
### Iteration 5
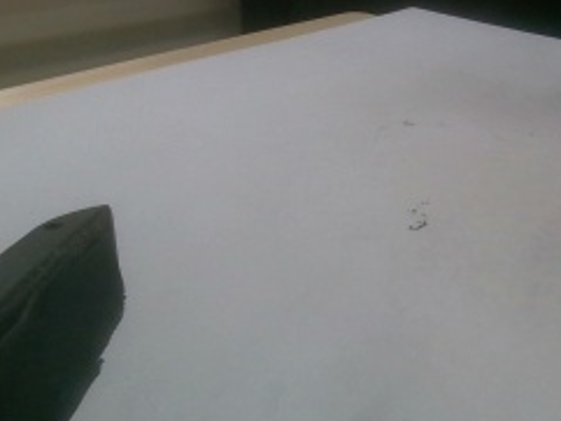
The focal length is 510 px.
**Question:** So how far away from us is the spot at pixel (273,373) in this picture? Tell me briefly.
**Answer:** Close to 185 millimetres.

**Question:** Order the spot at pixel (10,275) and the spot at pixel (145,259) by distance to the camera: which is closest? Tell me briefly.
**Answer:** Pretty sure it's the spot at pixel (10,275).

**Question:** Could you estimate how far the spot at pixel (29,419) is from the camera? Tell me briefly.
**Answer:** About 65 millimetres.


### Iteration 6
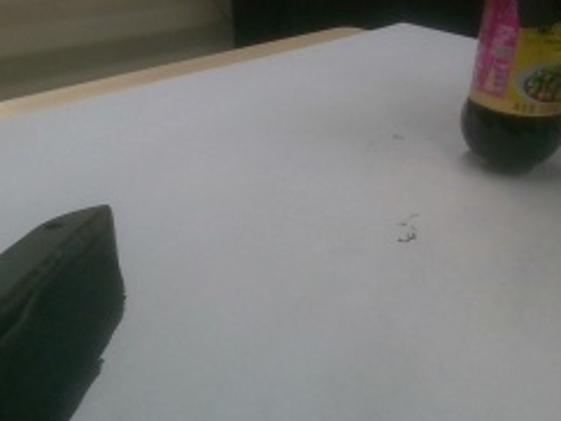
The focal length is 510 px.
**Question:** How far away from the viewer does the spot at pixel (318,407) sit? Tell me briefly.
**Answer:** About 179 millimetres.

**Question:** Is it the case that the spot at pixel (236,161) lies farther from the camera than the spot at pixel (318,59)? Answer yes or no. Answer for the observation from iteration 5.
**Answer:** no


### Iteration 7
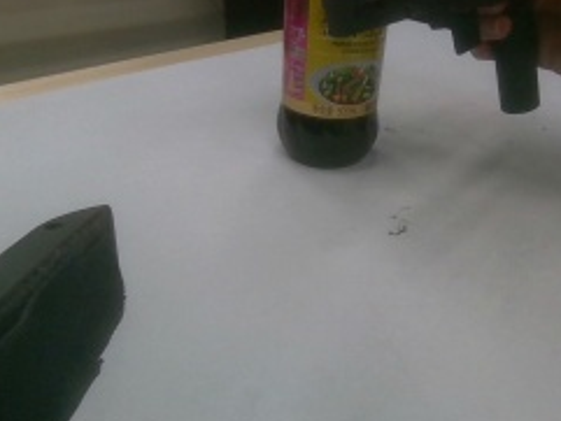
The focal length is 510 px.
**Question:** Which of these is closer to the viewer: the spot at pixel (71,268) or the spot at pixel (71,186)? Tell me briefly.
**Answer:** Closer: the spot at pixel (71,268)

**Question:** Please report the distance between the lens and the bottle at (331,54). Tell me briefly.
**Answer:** The bottle at (331,54) sits about 275 millimetres away.

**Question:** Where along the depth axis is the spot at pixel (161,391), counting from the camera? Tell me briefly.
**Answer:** 178 millimetres from the camera.

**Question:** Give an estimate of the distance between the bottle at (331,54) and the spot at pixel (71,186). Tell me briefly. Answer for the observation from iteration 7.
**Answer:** They're about 165 millimetres apart.


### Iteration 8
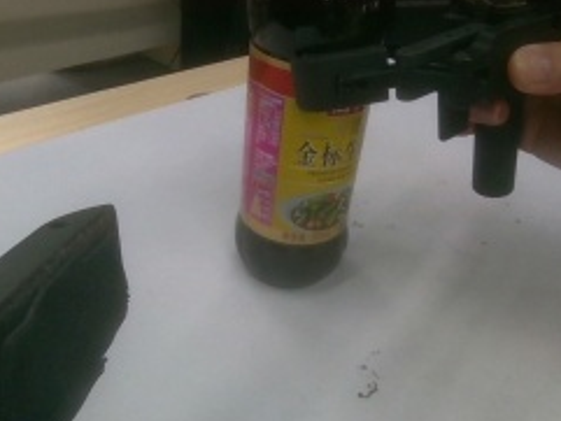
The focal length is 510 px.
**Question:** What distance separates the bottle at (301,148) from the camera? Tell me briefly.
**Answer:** Its depth is about 233 millimetres.

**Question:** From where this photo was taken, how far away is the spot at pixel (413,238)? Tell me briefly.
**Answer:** Roughly 338 millimetres from the viewpoint.

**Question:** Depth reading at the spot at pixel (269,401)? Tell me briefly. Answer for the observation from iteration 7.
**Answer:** That's 176 millimetres.

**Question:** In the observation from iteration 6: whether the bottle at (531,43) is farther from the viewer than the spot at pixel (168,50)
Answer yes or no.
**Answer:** no

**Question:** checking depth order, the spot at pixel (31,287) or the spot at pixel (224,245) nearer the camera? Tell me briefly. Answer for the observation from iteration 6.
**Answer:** The spot at pixel (31,287) sits closer.

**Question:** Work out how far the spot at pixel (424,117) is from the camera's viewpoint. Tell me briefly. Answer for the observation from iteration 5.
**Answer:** Maybe 378 millimetres.

